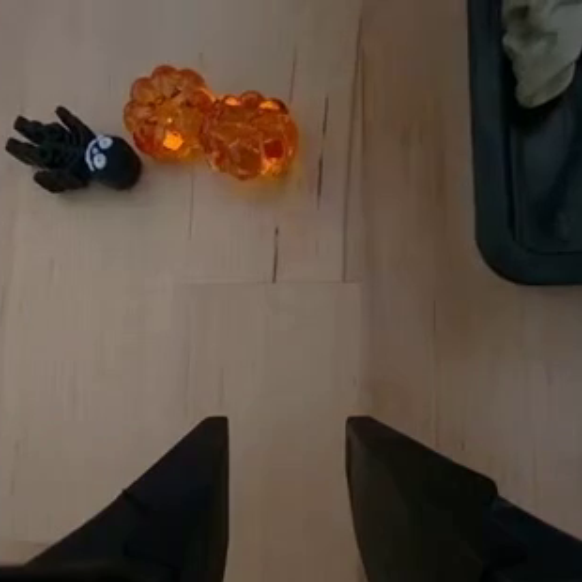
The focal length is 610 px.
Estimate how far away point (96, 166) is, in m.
0.149
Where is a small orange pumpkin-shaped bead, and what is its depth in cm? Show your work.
Location: (169, 104)
Edges: (155, 156), (178, 71)
Apparent size = sqrt((178 - 155)^2 + (156 - 71)^2) = 88 px
Real size: about 2.2 cm
Depth = focal length * real size / apparent size = 610 * 2.2 / 88 = 15.2 cm
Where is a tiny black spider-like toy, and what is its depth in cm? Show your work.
Location: (77, 158)
Edges: (54, 192), (89, 127)
Apparent size = sqrt((89 - 54)^2 + (192 - 127)^2) = 74 px
Real size: about 1.9 cm
Depth = focal length * real size / apparent size = 610 * 1.9 / 74 = 15.7 cm
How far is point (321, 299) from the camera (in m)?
0.144
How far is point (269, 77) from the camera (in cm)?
15.4
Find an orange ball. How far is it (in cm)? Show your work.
Location: (248, 132)
Edges: (201, 136), (297, 136)
Apparent size = 297 - 201 = 96 px
Real size: about 2.3 cm
Depth = focal length * real size / apparent size = 610 * 2.3 / 96 = 14.6 cm
